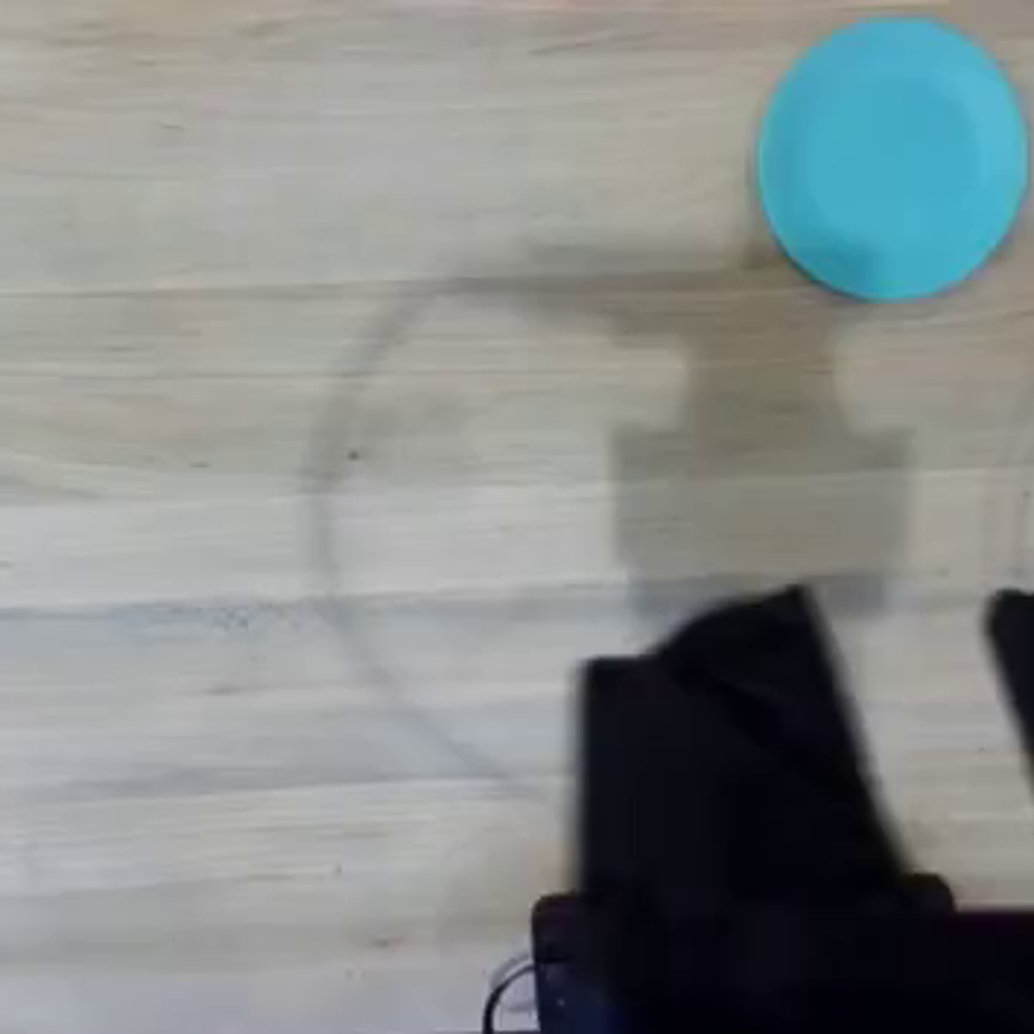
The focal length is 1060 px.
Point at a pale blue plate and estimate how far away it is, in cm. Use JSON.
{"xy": [892, 135], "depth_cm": 45.4}
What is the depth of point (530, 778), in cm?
50.3
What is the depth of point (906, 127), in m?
0.454
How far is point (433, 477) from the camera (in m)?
0.479
